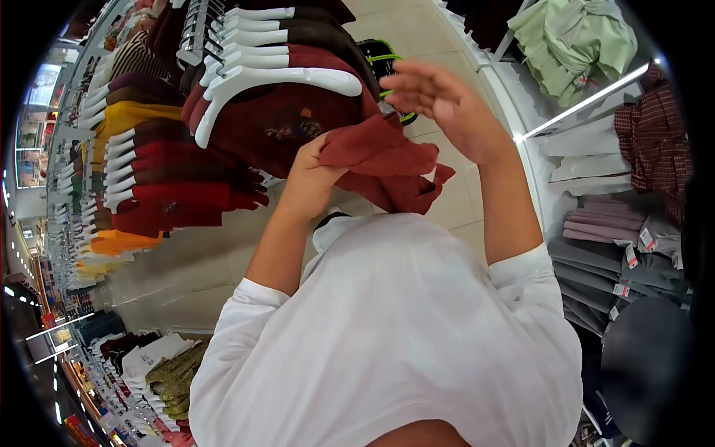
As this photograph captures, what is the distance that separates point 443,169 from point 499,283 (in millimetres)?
467

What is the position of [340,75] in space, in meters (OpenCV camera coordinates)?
(-0.017, -0.255, 0.312)

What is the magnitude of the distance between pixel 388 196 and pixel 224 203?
0.642 meters

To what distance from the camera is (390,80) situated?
0.207 metres

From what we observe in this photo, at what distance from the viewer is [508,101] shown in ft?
3.041

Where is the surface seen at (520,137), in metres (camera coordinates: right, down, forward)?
(0.984, -0.545, 0.973)

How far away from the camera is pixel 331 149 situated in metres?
0.207

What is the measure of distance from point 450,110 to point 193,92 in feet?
1.586

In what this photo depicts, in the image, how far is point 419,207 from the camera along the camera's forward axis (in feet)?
1.575

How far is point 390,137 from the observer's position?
7.46 inches

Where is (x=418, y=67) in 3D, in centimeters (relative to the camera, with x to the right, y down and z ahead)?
(6.8, -16.4, 17.8)

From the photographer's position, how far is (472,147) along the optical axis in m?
0.213

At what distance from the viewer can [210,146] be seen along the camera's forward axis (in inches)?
20.74

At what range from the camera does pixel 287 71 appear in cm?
29.2

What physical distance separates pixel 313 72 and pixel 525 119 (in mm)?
1257

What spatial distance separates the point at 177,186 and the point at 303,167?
1.969 ft

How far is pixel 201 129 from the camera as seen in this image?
0.367 m
